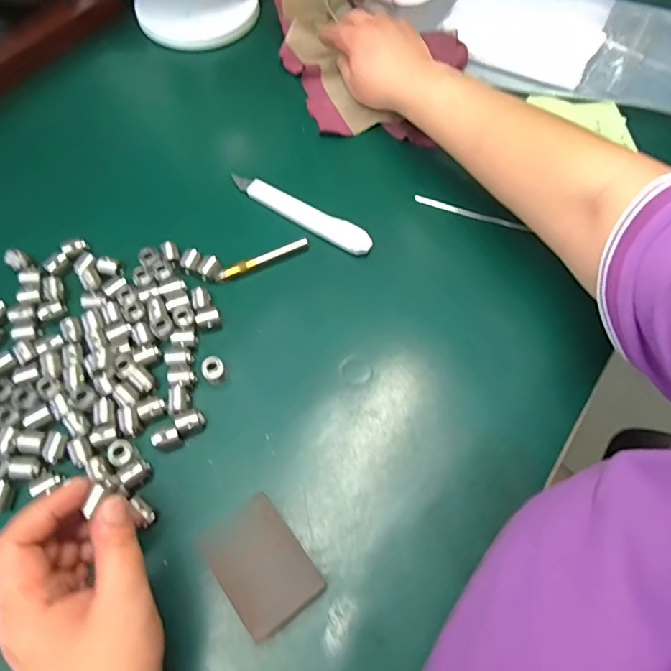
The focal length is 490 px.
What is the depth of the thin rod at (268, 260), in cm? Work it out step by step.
Edges: (216, 278), (308, 242)
Physical size parallel to the image plane ≈ 8.2 cm
Size in the image = √((308 - 216)² + (278 - 242)²) = 99 px
Distance from the camera = focal length · physical size / size in the image = 490 · 8.2 / 99 = 40.6 cm
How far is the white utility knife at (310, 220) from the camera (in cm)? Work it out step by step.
Edges: (232, 178), (371, 248)
Physical size parallel to the image plane ≈ 13.6 cm
Size in the image = √((371 - 232)² + (248 - 178)²) = 156 px
Distance from the camera = focal length · physical size / size in the image = 490 · 13.6 / 156 = 42.7 cm
